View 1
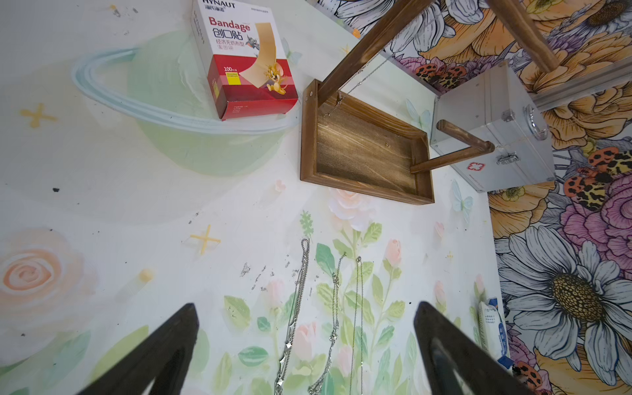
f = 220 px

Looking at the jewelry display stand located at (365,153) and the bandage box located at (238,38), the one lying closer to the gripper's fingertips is the bandage box.
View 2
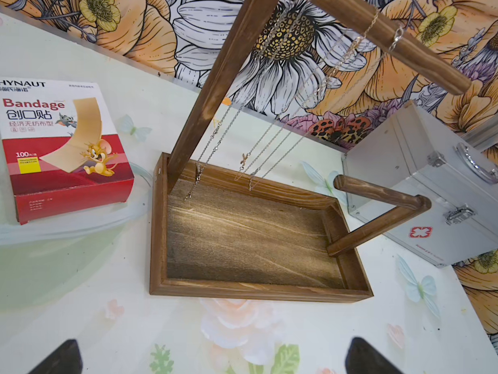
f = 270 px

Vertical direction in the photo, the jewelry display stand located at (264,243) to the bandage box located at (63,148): up.
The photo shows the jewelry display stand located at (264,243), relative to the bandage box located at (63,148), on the right.
